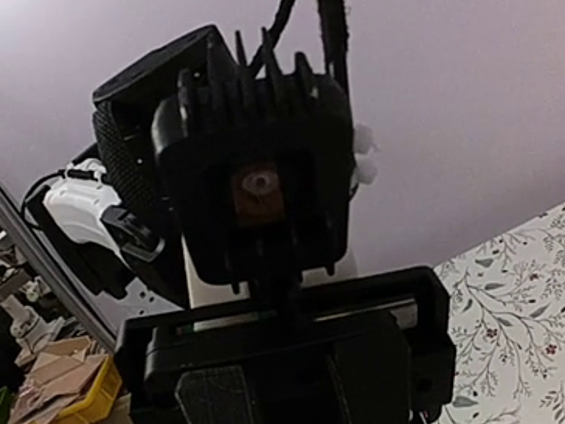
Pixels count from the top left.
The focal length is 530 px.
**is the spot at pixel (356, 340) further away than 0.2 meters from cam
Return JSON.**
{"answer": false}

**How far into the scene is the spot at pixel (84, 50), counting from the camera, in metres? Return JSON.**
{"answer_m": 0.728}

**Please identify which of the spot at pixel (115, 207) and the spot at pixel (16, 173) is nearest the camera. Return JSON.**
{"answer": "spot at pixel (115, 207)"}

**Find which of the spot at pixel (460, 69) and the spot at pixel (264, 104) lies farther from the camera. Return JSON.**
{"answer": "spot at pixel (460, 69)"}

